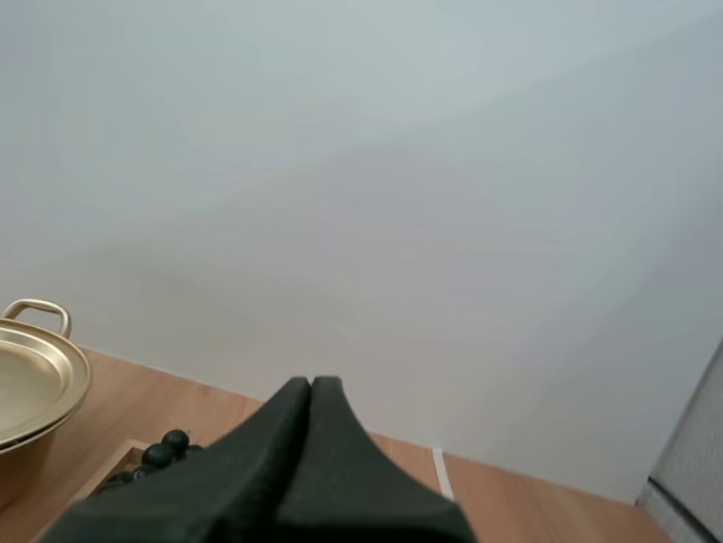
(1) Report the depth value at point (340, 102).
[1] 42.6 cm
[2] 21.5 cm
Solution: [1] 42.6 cm
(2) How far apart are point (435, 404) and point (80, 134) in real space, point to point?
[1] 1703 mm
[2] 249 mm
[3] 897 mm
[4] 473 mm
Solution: [4] 473 mm
